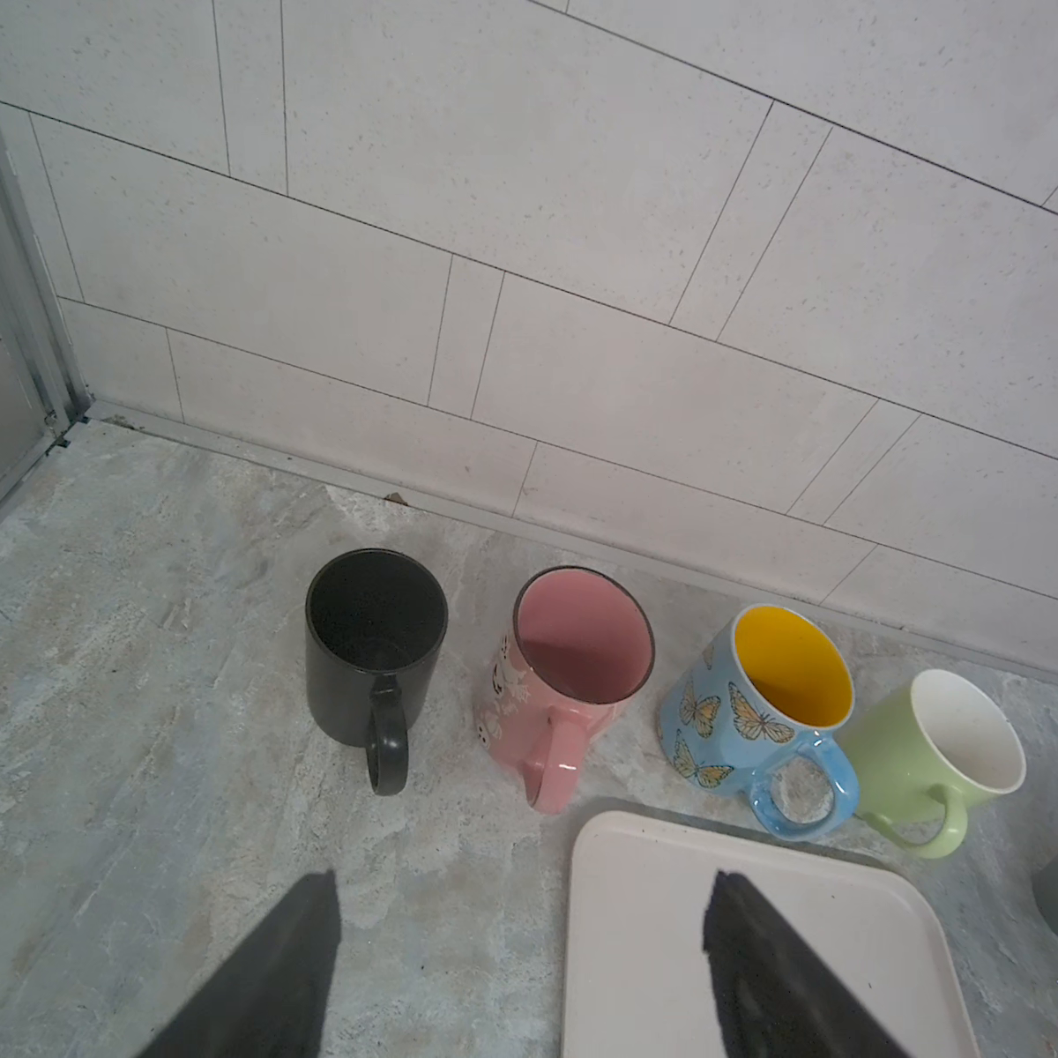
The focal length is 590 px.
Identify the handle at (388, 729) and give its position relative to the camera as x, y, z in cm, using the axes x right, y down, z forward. (-7.2, 8.4, 31.9)
